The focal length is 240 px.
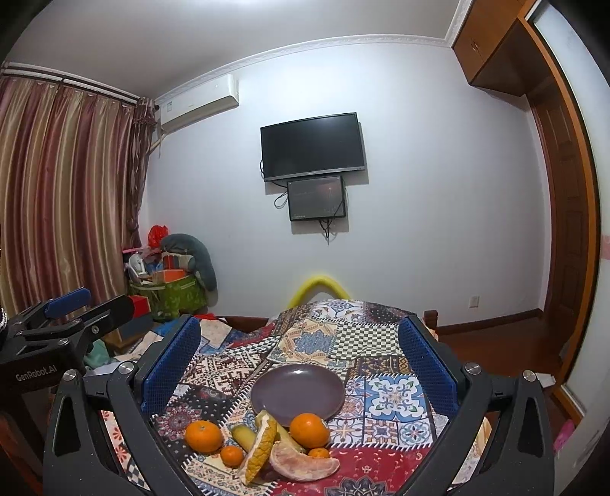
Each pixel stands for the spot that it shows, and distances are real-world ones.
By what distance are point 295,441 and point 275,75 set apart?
2215 millimetres

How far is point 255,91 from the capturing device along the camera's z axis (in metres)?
1.633

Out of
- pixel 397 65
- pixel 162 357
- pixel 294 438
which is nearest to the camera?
pixel 162 357

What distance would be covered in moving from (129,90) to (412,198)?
2.831 m

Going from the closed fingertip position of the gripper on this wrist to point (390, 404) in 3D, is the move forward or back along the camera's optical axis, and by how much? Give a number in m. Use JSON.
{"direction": "forward", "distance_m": 0.245}

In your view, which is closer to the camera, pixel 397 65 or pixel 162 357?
pixel 162 357

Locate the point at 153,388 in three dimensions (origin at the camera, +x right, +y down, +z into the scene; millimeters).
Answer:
(-51, 48, 62)

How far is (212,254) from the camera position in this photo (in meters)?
1.910

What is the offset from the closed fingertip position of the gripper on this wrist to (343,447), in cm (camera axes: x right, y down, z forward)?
(7.3, 27.9, 15.3)

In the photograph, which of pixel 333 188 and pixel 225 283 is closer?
pixel 333 188

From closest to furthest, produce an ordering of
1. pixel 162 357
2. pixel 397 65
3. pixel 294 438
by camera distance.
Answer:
1. pixel 162 357
2. pixel 294 438
3. pixel 397 65

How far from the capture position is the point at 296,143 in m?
1.554

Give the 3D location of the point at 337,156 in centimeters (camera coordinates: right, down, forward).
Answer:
(27.3, -66.2, 150.3)

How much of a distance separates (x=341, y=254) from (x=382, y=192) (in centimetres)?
53.1

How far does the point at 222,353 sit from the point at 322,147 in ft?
4.619

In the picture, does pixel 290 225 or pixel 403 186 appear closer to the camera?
pixel 403 186

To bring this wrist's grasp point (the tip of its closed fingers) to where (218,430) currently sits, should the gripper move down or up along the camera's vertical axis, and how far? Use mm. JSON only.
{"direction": "down", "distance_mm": 261}

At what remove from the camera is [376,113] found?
144.3 centimetres

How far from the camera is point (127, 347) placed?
0.910 meters

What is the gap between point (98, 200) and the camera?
1.380 m

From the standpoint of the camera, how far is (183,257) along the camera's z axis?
1.766 m

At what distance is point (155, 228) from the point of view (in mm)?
1982

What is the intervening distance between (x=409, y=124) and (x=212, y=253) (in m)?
1.866

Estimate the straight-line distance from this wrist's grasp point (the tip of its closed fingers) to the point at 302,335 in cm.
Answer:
65.3

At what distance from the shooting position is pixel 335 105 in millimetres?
1508

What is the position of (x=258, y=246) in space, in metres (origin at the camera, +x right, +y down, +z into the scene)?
(-0.303, -0.054, 1.805)

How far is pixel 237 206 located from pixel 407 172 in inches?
51.44
